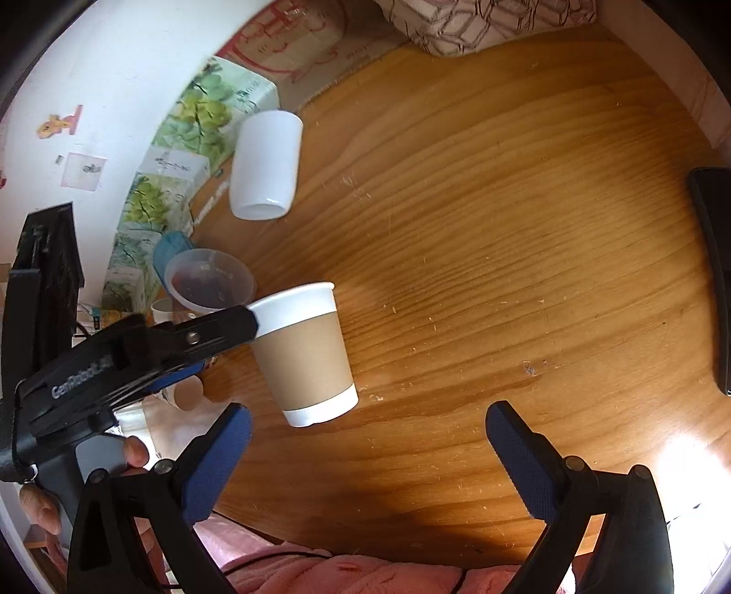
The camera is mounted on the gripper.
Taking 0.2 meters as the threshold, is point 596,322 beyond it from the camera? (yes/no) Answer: No.
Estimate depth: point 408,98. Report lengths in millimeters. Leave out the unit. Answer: 169
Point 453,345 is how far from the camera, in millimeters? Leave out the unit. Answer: 167
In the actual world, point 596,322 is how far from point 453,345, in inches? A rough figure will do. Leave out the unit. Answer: 4
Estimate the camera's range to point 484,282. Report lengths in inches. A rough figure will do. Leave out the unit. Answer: 6
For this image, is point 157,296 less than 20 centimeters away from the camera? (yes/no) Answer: No.
